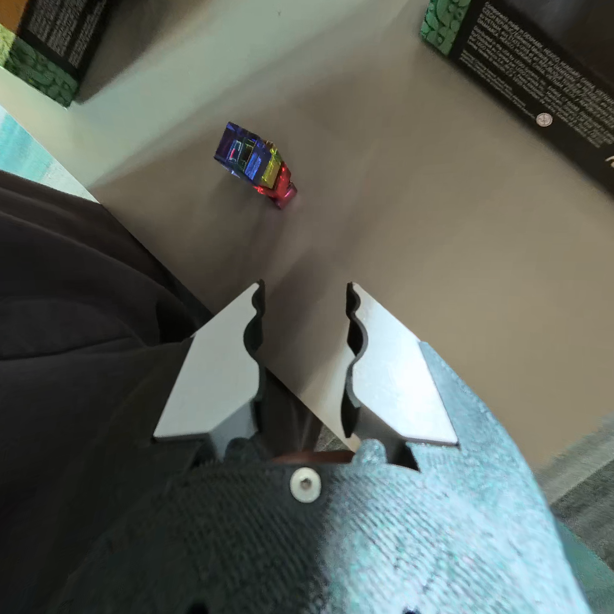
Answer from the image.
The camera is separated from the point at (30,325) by 14.7 centimeters.
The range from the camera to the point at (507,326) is 23.0 centimeters.
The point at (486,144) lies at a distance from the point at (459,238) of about 8.1 centimeters.
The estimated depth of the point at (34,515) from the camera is 11.1 centimeters.
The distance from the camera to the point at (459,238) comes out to 23.2 centimeters.
